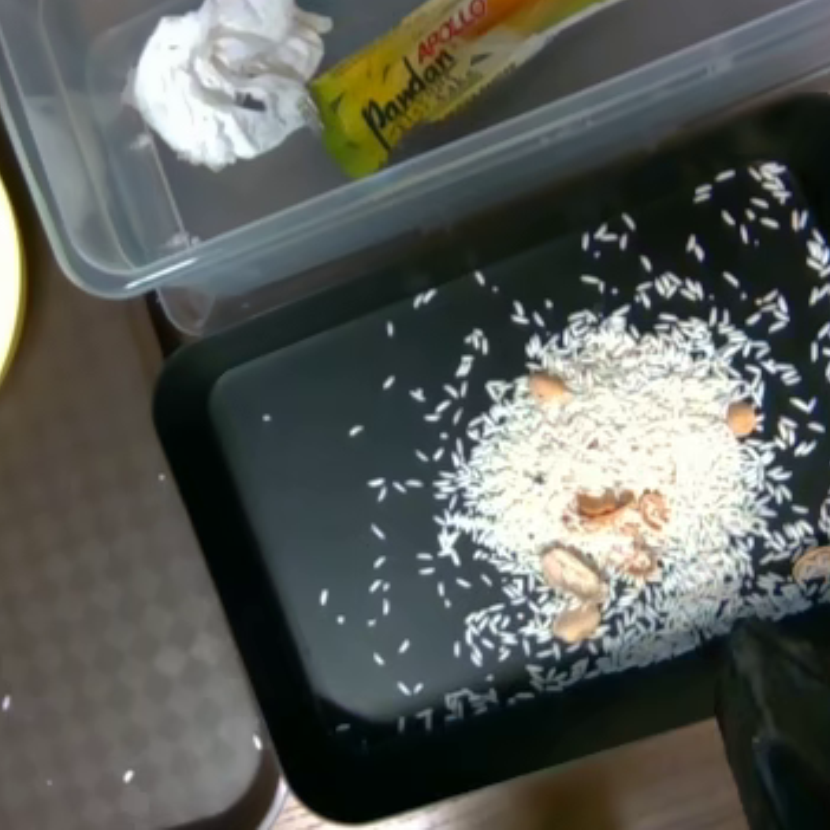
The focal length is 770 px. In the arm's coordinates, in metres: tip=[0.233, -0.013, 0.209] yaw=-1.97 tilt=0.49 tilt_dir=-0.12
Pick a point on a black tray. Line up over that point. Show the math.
Black tray: pixel (287, 618)
Going straight down, the gripper lands at: (409, 508)
Offset right in the image ≈ -0.050 m
Offset up in the image ≈ -0.046 m
Image right, in the arm's axes = (cos(yaw), sin(yaw)) = (cos(-1.97), sin(-1.97)) = (-0.389, -0.921)
Image up, in the arm's axes = (-sin(yaw), cos(yaw)) = (0.921, -0.389)
Move = offset right × image right + offset up × image up = -0.050 × (-0.389, -0.921) + (-0.046) × (0.921, -0.389) = (-0.023, 0.064) m
Goal = tip + move = (0.233, -0.013) + (-0.023, 0.064) = (0.210, 0.051) m
Distance to move = √((-0.023)² + 0.064²) = 0.068 m
Lined up before moving (within 0.02 m)? 0.068 ≥ 0.02, so no
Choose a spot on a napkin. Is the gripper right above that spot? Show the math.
Napkin: pixel (223, 74)
Going straight down, the gripper lands at: (409, 508)
Offset right in the image ≈ -0.067 m
Offset up in the image ≈ 0.163 m
Image right, in the arm's axes = (cos(yaw), sin(yaw)) = (cos(-1.97), sin(-1.97)) = (-0.389, -0.921)
Image up, in the arm's axes = (-sin(yaw), cos(yaw)) = (0.921, -0.389)
Move = offset right × image right + offset up × image up = -0.067 × (-0.389, -0.921) + 0.163 × (0.921, -0.389) = (0.176, -0.002) m
Goal = tip + move = (0.233, -0.013) + (0.176, -0.002) = (0.409, -0.015) m
Distance to move = √(0.176² + (-0.002)²) = 0.176 m
Lined up (within 0.02 m)? 0.176 ≥ 0.02, so no
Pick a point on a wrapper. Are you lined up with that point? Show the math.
Wrapper: pixel (467, 65)
Going straight down, the gripper lands at: (409, 508)
Offset right in the image ≈ 0.022 m
Offset up in the image ≈ 0.169 m
Image right, in the arm's axes = (cos(yaw), sin(yaw)) = (cos(-1.97), sin(-1.97)) = (-0.389, -0.921)
Image up, in the arm's axes = (-sin(yaw), cos(yaw)) = (0.921, -0.389)
Move = offset right × image right + offset up × image up = 0.022 × (-0.389, -0.921) + 0.169 × (0.921, -0.389) = (0.147, -0.086) m
Goal = tip + move = (0.233, -0.013) + (0.147, -0.086) = (0.380, -0.099) m
Distance to move = √(0.147² + (-0.086)²) = 0.170 m
Lined up (within 0.02 m)? 0.170 ≥ 0.02, so no
